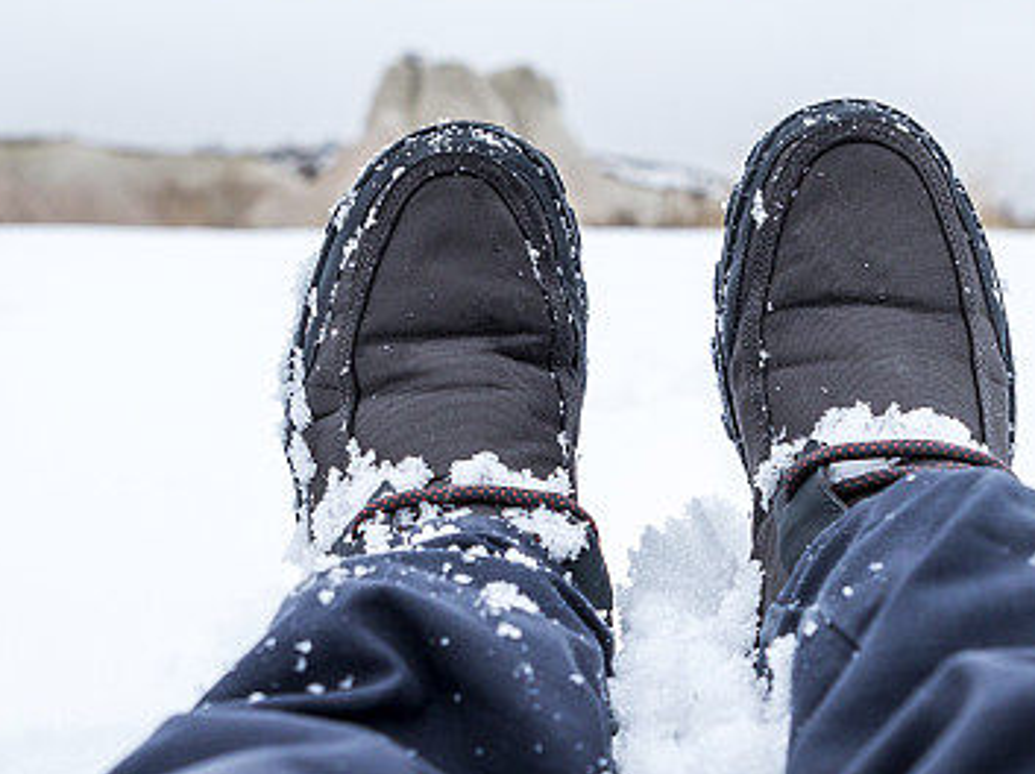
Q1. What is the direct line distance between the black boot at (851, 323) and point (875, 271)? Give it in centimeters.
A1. My estimate is 2.8 cm.

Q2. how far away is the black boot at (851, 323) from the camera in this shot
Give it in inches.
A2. It's roughly 19.2 in from the lens.

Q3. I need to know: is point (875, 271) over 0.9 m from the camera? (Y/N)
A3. N

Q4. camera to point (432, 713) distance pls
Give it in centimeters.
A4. Roughly 27.1 cm from the viewpoint.

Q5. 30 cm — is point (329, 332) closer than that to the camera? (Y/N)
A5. N

